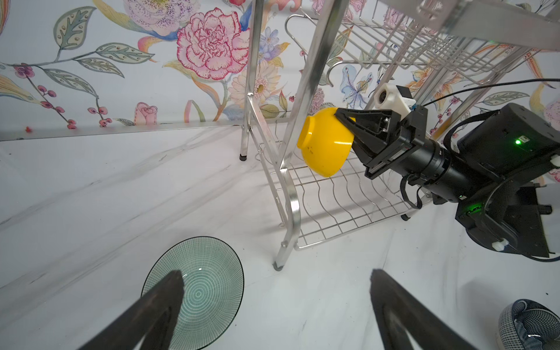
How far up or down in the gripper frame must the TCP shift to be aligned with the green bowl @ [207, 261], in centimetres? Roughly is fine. down by 14
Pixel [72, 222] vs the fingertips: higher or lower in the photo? higher
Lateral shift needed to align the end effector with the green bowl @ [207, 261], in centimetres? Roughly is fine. left by 10
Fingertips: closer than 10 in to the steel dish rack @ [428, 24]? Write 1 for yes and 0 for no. 1
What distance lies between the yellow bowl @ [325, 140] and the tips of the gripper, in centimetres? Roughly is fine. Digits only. 22
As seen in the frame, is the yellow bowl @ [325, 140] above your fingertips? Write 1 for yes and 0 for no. 1
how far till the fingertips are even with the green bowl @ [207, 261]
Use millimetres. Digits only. 133
